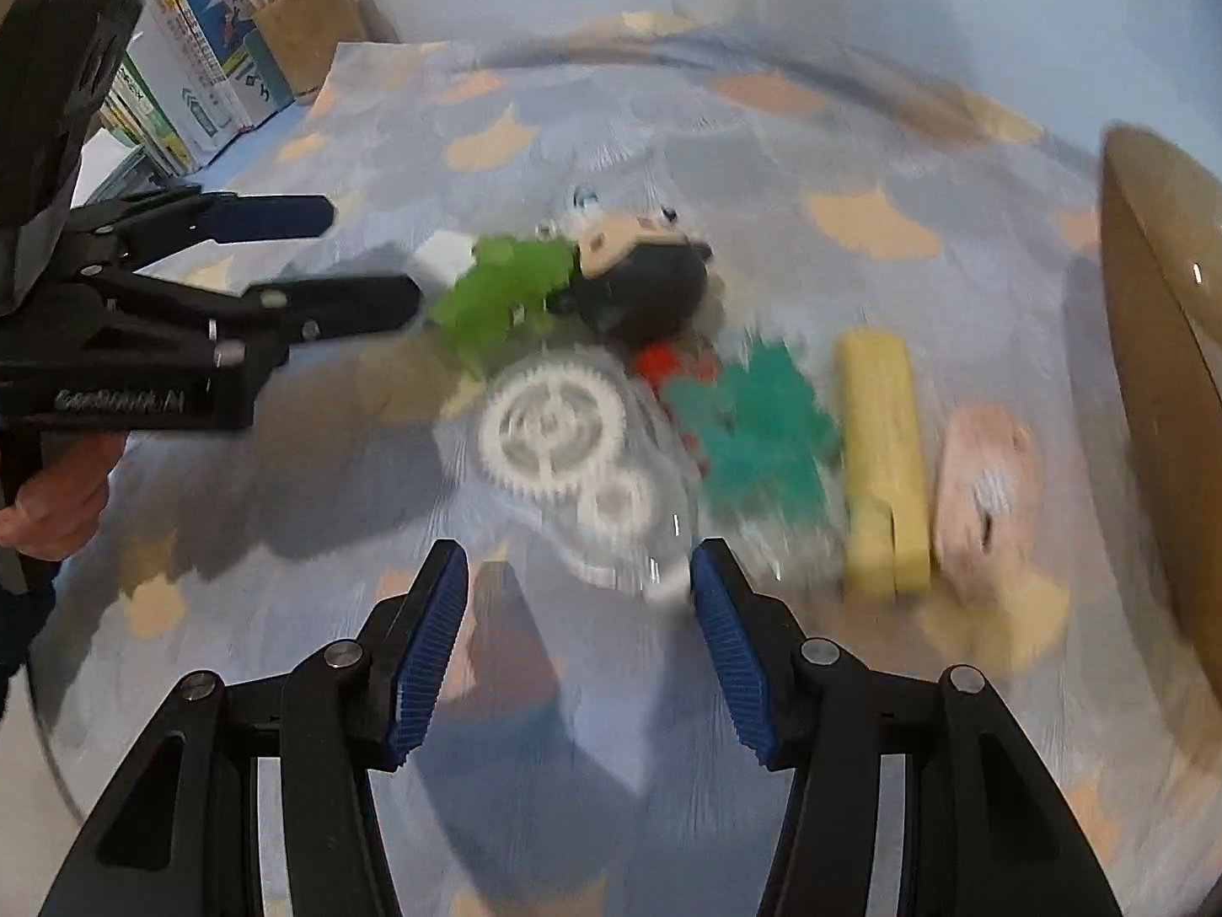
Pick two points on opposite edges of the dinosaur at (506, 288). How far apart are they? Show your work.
True span ≈ 4.6 cm
Edge pixels: (442, 335), (571, 242)
Apparent span = sqrt((571 - 442)^2 + (335 - 242)^2) = 159 px
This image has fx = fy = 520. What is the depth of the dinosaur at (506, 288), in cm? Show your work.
Distance from the camera = focal length * true span / apparent span = 520 * 4.6 / 159 = 15.0 cm
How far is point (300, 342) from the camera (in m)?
0.119
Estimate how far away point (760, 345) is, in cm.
12.6
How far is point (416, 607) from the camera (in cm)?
9.0
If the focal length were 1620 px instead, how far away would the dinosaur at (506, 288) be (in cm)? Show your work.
Distance from the camera = focal length * true span / apparent span = 1620 * 4.6 / 159 = 46.9 cm
